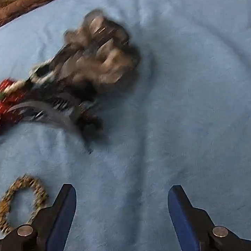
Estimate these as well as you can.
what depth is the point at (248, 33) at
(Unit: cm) 20.2 centimetres from the camera.
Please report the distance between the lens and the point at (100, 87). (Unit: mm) About 193 millimetres.
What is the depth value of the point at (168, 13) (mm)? Somewhere near 262 millimetres.
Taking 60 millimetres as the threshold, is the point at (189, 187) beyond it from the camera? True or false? true
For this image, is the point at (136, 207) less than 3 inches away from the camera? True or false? false
